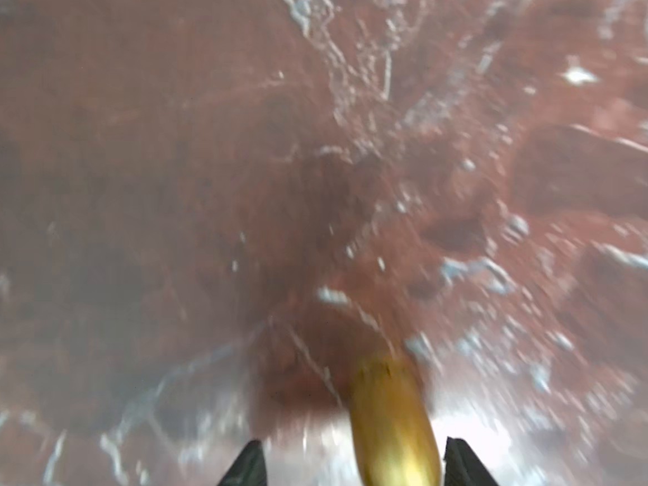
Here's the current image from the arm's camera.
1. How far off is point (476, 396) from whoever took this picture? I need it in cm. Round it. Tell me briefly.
The estimated depth of point (476, 396) from the camera is 10 centimeters.
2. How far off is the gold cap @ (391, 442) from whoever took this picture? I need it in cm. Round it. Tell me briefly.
The estimated depth of the gold cap @ (391, 442) from the camera is 8 centimeters.
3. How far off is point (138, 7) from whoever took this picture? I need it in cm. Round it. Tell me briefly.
The estimated depth of point (138, 7) from the camera is 9 centimeters.
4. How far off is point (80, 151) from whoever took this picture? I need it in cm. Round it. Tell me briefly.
The estimated depth of point (80, 151) from the camera is 10 centimeters.
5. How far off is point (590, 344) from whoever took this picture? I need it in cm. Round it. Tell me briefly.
The estimated depth of point (590, 344) from the camera is 10 centimeters.
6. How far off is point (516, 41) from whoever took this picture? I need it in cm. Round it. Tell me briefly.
The estimated depth of point (516, 41) from the camera is 9 centimeters.
